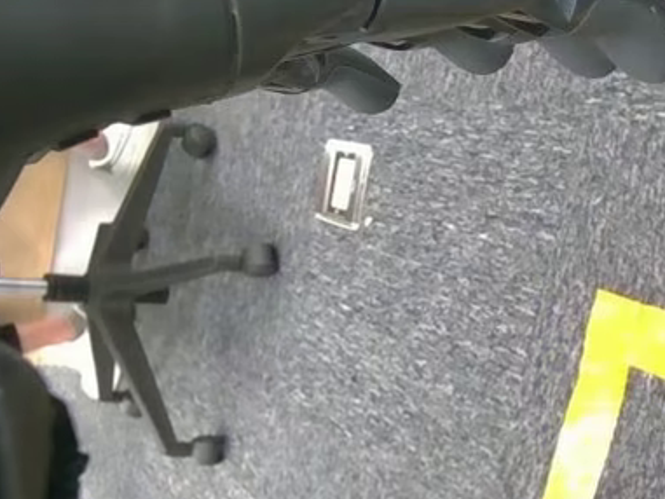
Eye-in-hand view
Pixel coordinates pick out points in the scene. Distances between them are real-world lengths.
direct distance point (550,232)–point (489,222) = 100 millimeters
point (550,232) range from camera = 812 millimeters
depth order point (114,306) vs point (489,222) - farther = Point (114,306)
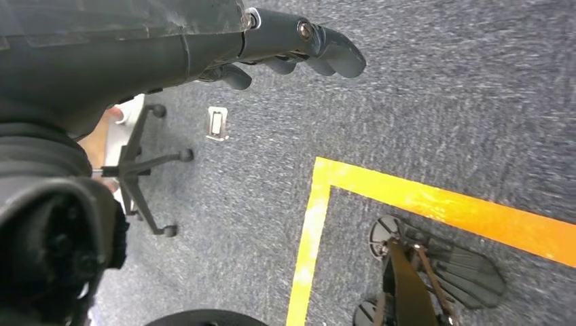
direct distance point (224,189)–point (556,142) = 937 millimeters
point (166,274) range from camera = 1425 millimeters
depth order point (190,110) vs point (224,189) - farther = Point (190,110)
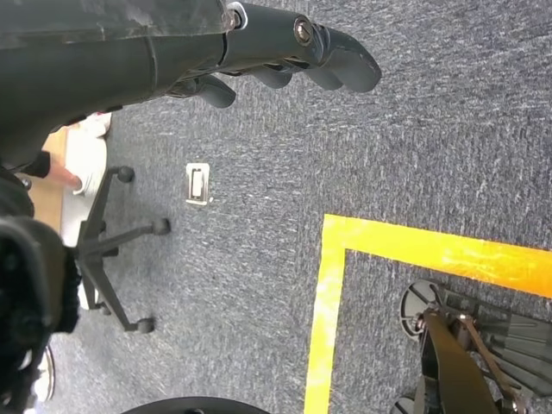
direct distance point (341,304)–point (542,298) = 357 millimeters
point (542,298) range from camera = 510 millimeters
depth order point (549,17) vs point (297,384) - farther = Point (297,384)
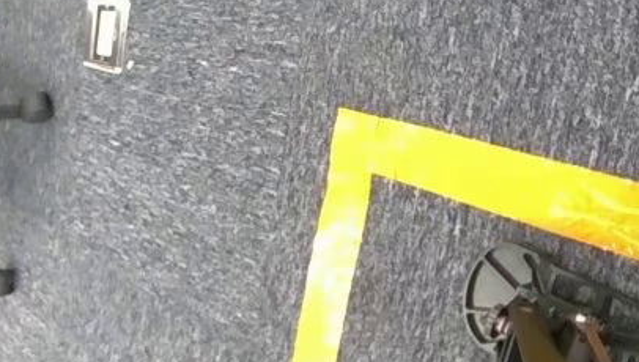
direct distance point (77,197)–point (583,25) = 878 millimeters
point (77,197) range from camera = 1170 millimeters
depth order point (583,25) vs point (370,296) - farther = Point (370,296)
